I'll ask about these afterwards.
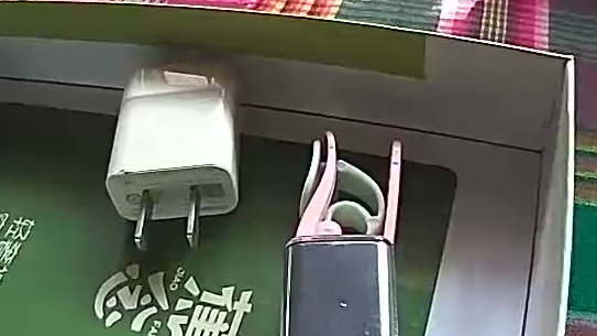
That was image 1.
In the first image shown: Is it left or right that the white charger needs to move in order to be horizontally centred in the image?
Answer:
right
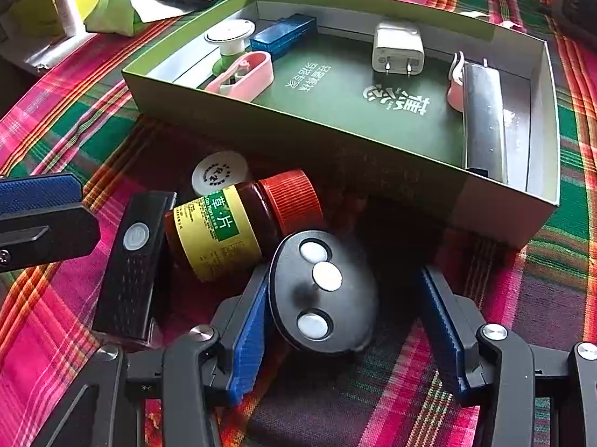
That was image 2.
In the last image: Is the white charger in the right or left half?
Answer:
right
